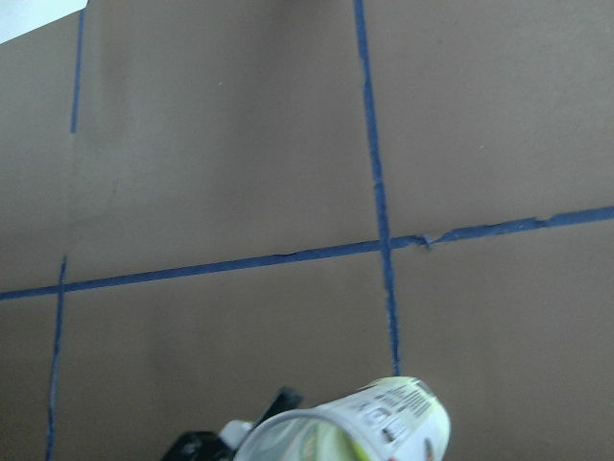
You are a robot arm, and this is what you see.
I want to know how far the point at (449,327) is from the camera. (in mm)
371 mm
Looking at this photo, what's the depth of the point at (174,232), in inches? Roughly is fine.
20 in
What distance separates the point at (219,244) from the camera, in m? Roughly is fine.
0.47 m
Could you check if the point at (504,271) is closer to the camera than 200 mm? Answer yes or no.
no
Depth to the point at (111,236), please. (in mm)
531 mm
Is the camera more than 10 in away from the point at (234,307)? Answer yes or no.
yes
